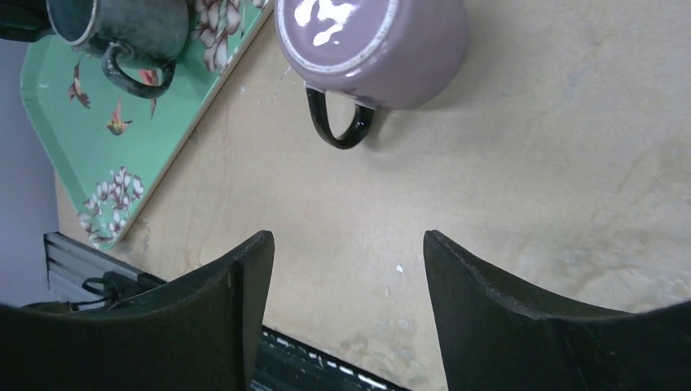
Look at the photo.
Input: To get the speckled grey mug at 130,32 to the green flowered tray at 113,134, which way does it have to go in the frame: down or up? Format: JSON
Output: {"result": "down"}
Input: In the camera image, which side of the green flowered tray at 113,134 is the hand on: right or left? Format: JSON
Output: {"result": "right"}
Input: which way does the green flowered tray at 113,134 need to move to get to the lilac mug at 375,50? left or right? Format: JSON
Output: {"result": "right"}
Input: In the frame, are the jaws right or left of the speckled grey mug at 130,32? Format: JSON
Output: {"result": "right"}
